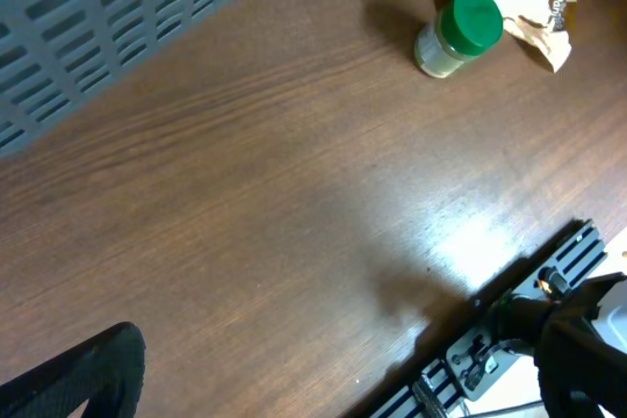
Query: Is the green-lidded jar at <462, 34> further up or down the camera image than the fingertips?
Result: up
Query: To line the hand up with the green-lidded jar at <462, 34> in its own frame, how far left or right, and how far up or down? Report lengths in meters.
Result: 0.112 m right, 0.065 m up
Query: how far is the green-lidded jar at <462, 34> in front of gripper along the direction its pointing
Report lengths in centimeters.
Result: 35.8 cm
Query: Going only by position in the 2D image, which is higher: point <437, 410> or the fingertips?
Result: the fingertips
